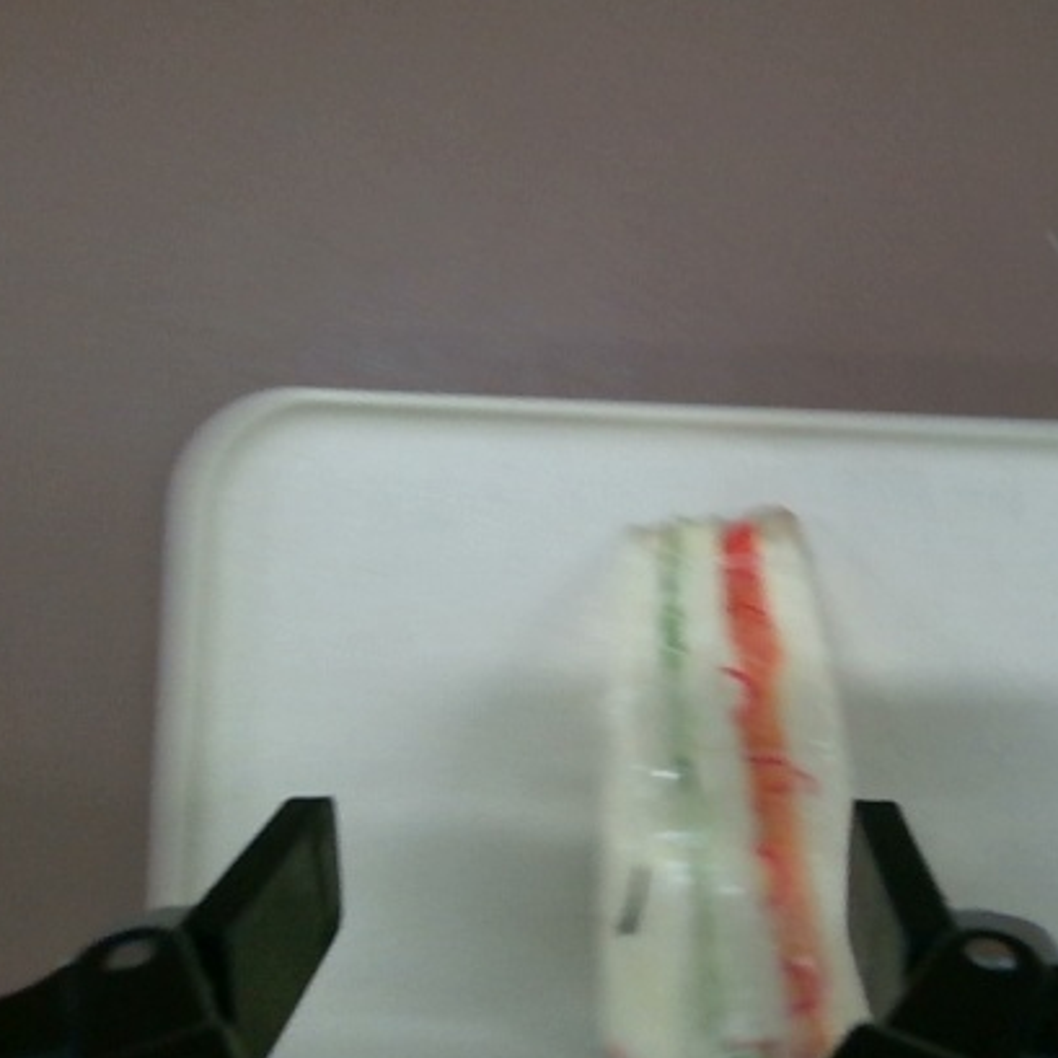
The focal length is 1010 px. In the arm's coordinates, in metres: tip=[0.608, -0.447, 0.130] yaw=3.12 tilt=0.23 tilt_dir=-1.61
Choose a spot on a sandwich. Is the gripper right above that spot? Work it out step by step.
Sandwich: at (720, 831)
Spot straight below the gripper: (626, 724)
Gap right in the image ~ 0.025 m
Gap up in the image ~ -0.027 m
Image right, in the arm's axes = (cos(yaw), sin(yaw)) = (cos(3.12), sin(3.12)) = (-1.000, 0.022)
Image up, in the arm's axes = (-sin(yaw), cos(yaw)) = (-0.022, -1.000)
Move = gap right * image right + gap up * image up = 0.025 * (-1.000, 0.022) + (-0.027) * (-0.022, -1.000) = (-0.024, 0.028) m
Target = tip + move = (0.608, -0.447) + (-0.024, 0.028) = (0.584, -0.419) m
Length of the move = sqrt((-0.024)**2 + 0.028**2) = 0.037 m
Lined up (within 0.02 m)? 0.037 >= 0.02, so no
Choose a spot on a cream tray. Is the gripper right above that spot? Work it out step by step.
Cream tray: at (412, 650)
Spot straight below the gripper: (626, 724)
Gap right in the image ~ -0.059 m
Gap up in the image ~ 0.019 m
Image right, in the arm's axes = (cos(yaw), sin(yaw)) = (cos(3.12), sin(3.12)) = (-1.000, 0.022)
Image up, in the arm's axes = (-sin(yaw), cos(yaw)) = (-0.022, -1.000)
Move = gap right * image right + gap up * image up = -0.059 * (-1.000, 0.022) + 0.019 * (-0.022, -1.000) = (0.059, -0.020) m
Target = tip + move = (0.608, -0.447) + (0.059, -0.020) = (0.667, -0.467) m
Length of the move = sqrt(0.059**2 + (-0.020)**2) = 0.062 m
Lined up (within 0.02 m)? 0.062 >= 0.02, so no
